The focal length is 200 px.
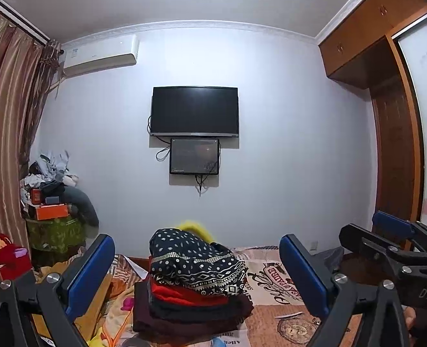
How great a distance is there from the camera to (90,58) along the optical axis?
1.35m

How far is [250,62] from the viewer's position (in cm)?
160.2

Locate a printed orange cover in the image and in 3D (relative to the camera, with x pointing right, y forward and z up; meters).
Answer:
(286,327), at (0.220, 0.396, -0.420)

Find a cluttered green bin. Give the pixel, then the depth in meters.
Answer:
(54, 230), 1.058 meters

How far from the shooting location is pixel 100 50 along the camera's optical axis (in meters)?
1.36

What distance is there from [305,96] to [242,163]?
36.69 inches

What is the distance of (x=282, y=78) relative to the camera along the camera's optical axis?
162.8 cm

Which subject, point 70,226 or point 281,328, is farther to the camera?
point 70,226

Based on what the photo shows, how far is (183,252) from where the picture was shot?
17.63 inches

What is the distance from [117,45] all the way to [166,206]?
1.55m

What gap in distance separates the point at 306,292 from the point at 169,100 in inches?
63.32

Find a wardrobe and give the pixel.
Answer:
(396, 133)

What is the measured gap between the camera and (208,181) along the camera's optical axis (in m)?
1.59

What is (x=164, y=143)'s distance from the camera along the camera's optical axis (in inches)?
61.40

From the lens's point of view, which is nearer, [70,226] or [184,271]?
[184,271]

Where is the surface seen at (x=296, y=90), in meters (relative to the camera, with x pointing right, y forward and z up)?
(0.801, 1.640, 0.787)

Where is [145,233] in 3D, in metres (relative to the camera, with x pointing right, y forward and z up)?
(-0.574, 1.548, -0.508)

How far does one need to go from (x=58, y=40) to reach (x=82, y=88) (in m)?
0.80

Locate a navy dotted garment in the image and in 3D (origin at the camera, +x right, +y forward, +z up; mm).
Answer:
[193, 259], at (-44, 435, -204)

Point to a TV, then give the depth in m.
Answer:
(195, 111), 1.512 m

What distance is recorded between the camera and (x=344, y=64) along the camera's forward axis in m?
1.30

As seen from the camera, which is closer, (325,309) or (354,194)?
(325,309)
